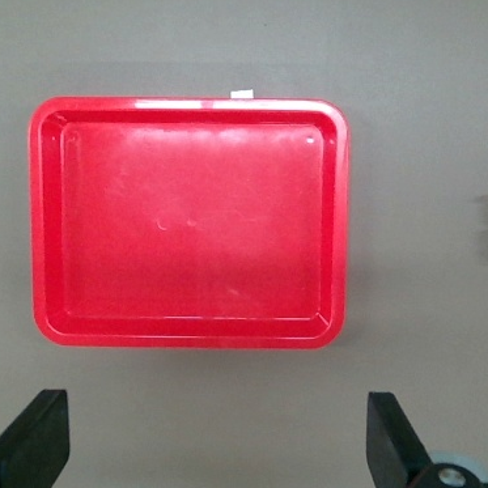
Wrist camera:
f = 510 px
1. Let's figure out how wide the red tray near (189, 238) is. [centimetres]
32.9 cm.
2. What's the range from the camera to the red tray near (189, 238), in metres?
0.558 m.
